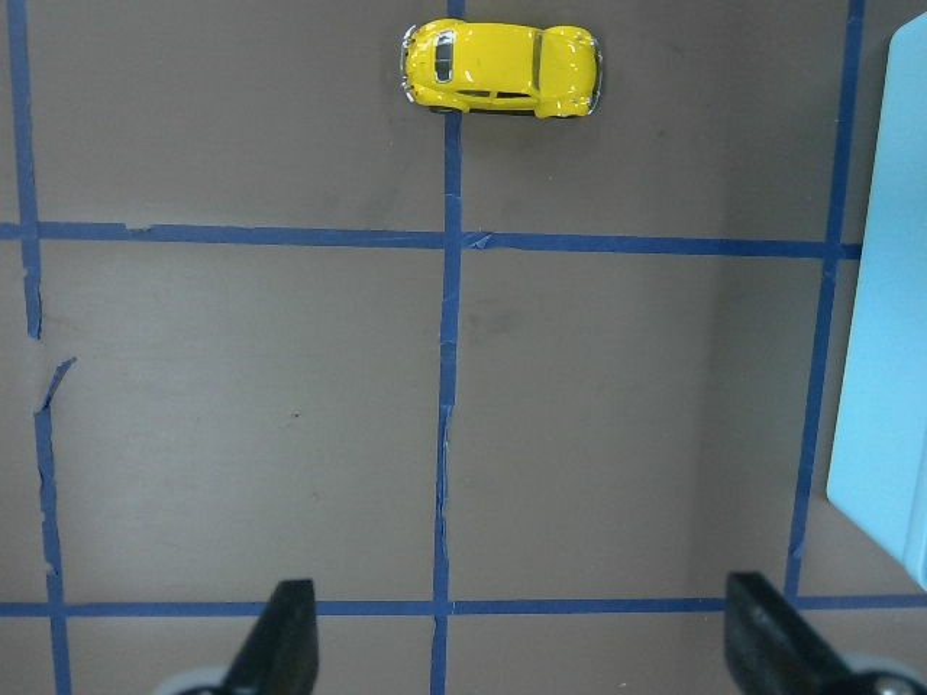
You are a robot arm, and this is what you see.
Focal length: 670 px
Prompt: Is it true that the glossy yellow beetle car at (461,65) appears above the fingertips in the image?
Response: Yes.

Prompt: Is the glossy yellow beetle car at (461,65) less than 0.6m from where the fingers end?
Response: Yes.

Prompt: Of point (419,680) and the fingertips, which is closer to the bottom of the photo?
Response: Point (419,680).

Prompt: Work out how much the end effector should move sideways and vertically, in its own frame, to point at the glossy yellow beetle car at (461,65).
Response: 0.015m to the left and 0.185m up.

